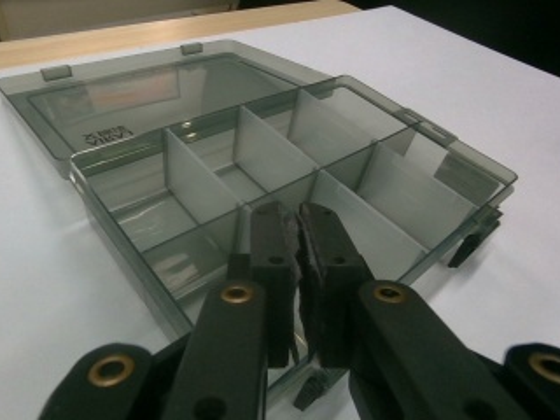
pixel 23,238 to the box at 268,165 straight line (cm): 13
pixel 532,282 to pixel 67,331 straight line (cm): 24
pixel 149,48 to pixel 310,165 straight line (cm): 23
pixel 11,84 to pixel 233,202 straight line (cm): 20
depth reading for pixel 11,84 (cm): 25
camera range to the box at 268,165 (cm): 22
